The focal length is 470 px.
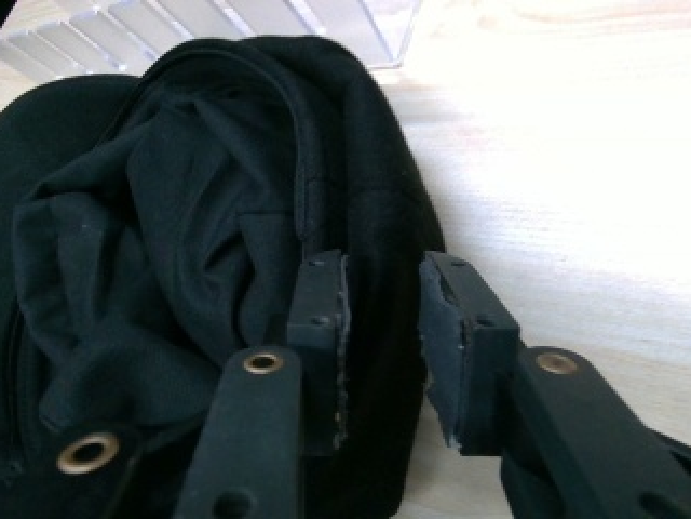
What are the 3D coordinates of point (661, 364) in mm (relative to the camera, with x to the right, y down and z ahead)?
(94, 31, 140)

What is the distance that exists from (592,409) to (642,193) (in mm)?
127

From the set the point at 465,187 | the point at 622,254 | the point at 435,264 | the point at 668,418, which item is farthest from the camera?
the point at 465,187

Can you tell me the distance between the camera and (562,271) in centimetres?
16.3

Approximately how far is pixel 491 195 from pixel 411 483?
0.362 ft

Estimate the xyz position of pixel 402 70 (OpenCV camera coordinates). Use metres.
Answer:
(0.028, -0.093, 0.230)

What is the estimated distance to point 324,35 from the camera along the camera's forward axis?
0.22 metres

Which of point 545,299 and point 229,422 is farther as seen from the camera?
point 545,299

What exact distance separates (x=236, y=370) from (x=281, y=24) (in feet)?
0.67

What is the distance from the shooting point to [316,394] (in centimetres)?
7.6

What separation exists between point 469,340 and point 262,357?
33mm

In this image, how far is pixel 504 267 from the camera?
0.569 feet

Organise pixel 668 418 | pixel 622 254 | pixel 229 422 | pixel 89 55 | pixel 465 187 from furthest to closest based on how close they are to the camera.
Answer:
pixel 89 55 > pixel 465 187 > pixel 622 254 > pixel 668 418 > pixel 229 422

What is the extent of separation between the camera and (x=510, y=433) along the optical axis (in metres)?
0.07

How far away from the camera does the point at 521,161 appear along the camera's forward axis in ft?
0.61

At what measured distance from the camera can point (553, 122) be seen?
0.18 m

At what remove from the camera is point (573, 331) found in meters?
0.15

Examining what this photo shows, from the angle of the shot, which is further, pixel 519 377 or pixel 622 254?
pixel 622 254

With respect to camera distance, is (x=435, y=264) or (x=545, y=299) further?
(x=545, y=299)

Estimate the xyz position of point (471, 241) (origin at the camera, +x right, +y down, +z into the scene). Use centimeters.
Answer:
(4.9, -0.7, 18.3)

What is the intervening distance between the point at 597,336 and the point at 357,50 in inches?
6.52

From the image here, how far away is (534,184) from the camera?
179mm

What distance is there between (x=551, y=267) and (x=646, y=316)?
0.03 m
